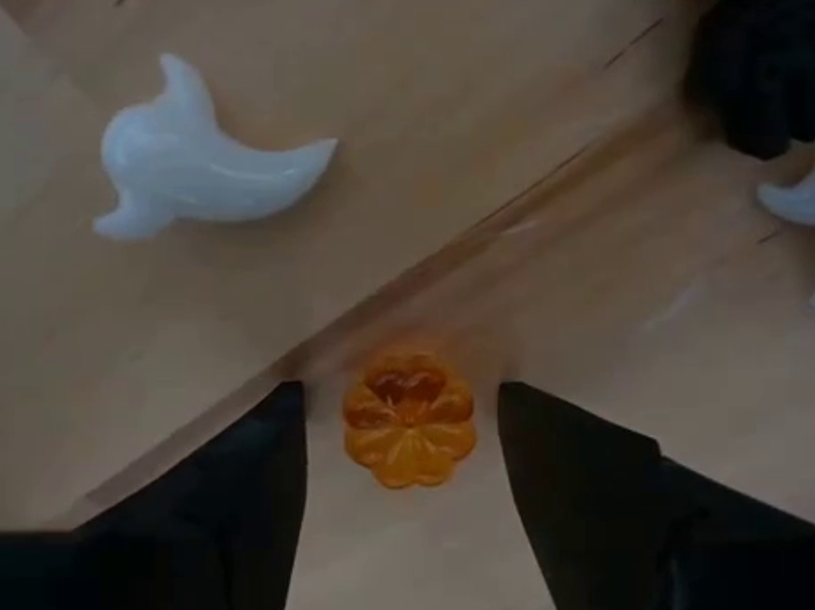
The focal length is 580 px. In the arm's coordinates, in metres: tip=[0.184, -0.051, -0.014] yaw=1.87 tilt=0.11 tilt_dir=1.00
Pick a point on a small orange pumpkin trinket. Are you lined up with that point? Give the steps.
Small orange pumpkin trinket: pixel (407, 416)
Spot straight below the gripper: (414, 405)
Gap right in the picture ≈ -0.003 m
Gap up in the picture ≈ 0.004 m
Picture right, in the arm's axes = (cos(yaw), sin(yaw)) = (cos(1.87), sin(1.87)) = (-0.295, 0.956)
Picture up, in the arm's axes = (-sin(yaw), cos(yaw)) = (-0.956, -0.295)
Move = gap right × picture right + gap up × picture up = -0.003 × (-0.295, 0.956) + 0.004 × (-0.956, -0.295) = (-0.003, -0.004) m
Target = tip + move = (0.184, -0.051) + (-0.003, -0.004) = (0.181, -0.055) m
Length of the move = √((-0.003)² + (-0.004)²) = 0.005 m
Lined up (within 0.02 m)? 0.005 < 0.02, so yes
